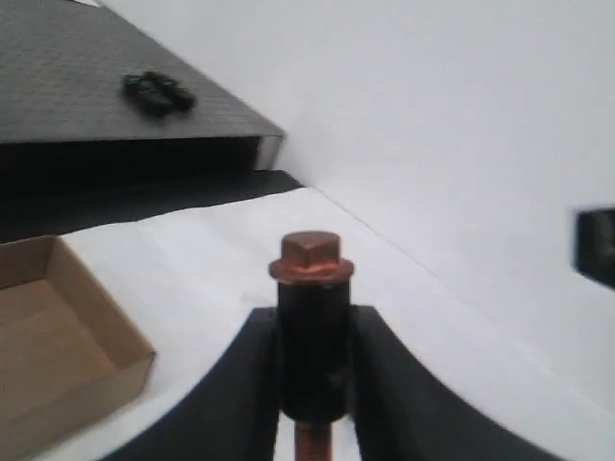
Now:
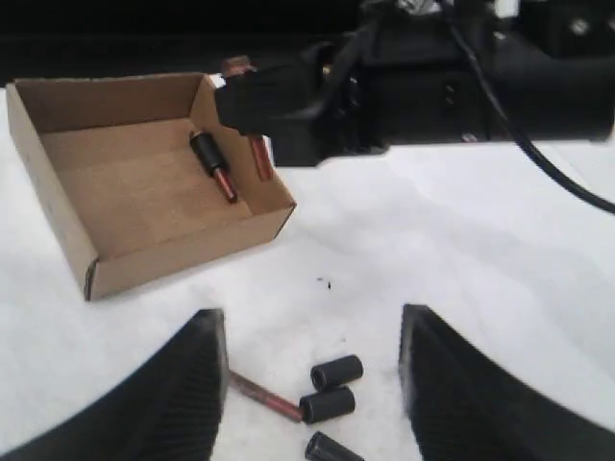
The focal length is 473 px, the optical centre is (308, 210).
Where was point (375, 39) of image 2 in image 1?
moved
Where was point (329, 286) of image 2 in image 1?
hidden
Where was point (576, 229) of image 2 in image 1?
[464, 340]
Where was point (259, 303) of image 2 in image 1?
out of view
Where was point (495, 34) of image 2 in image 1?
moved
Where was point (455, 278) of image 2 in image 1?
hidden
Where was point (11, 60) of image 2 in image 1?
out of view
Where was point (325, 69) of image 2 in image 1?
moved
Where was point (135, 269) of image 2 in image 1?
out of view
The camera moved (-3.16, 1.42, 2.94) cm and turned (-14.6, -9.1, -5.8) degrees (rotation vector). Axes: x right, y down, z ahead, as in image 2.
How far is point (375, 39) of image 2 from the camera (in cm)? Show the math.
In image 1: it moved, so can't triangulate
Depth ≈ 21.7 cm
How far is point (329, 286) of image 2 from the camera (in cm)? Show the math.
In image 1: hidden, so can't triangulate
Depth ≈ 37.6 cm
